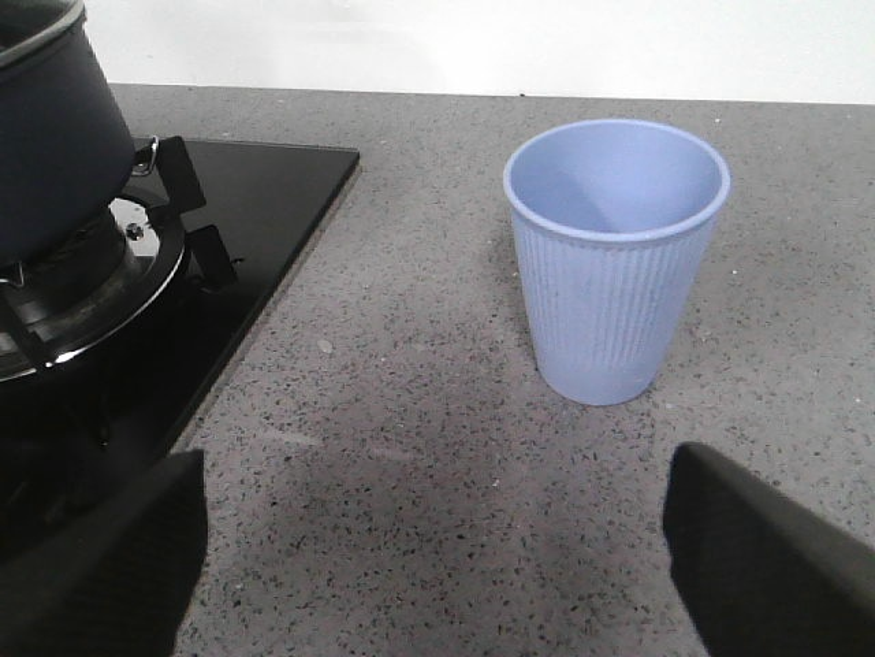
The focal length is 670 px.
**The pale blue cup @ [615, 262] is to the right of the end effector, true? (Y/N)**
Y

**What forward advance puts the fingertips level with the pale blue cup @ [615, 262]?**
Approx. 0.123 m.

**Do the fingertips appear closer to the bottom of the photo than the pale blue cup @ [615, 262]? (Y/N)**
Y.

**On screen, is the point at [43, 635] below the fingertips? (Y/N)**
Y.

